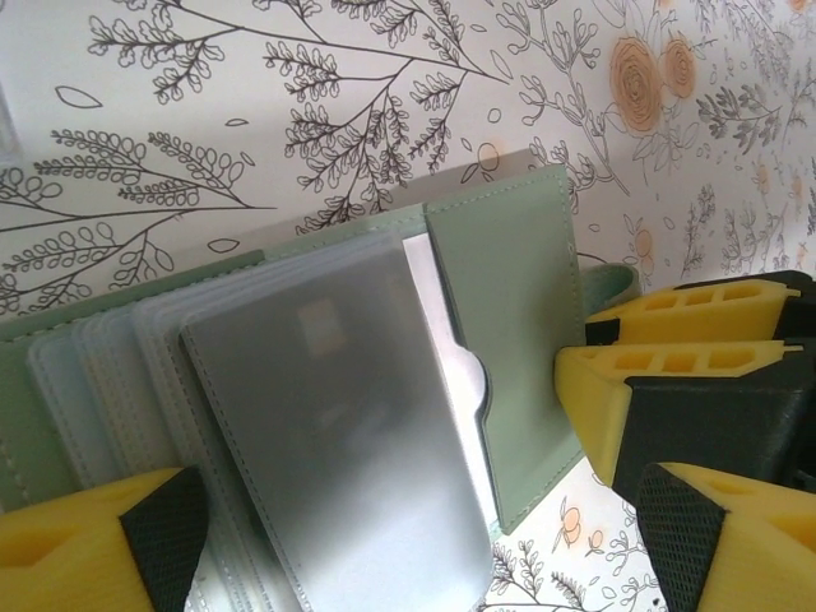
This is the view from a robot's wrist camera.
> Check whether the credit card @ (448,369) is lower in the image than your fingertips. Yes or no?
No
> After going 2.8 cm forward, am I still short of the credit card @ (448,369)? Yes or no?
Yes
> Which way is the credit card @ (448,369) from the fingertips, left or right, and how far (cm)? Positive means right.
0.8
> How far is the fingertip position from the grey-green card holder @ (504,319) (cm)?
6.7
